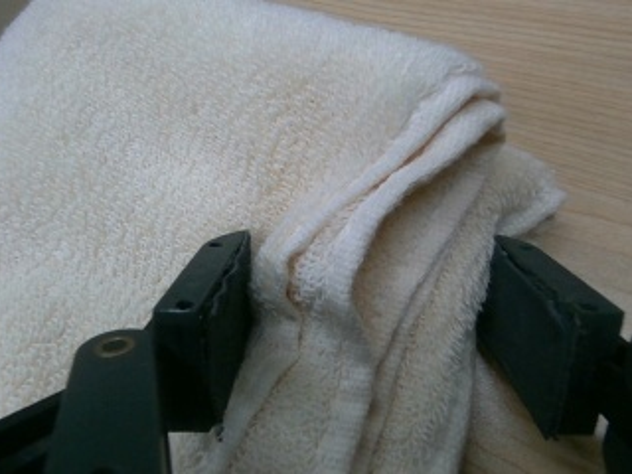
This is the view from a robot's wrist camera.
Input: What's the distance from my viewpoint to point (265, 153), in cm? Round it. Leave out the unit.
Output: 10
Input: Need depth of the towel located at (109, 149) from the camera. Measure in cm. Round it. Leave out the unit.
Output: 12
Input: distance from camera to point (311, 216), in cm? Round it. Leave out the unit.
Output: 9
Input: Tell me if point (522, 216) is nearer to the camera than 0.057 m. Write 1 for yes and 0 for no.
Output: 0
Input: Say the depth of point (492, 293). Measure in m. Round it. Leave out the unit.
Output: 0.08
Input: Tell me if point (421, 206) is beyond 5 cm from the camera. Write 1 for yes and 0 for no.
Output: 1
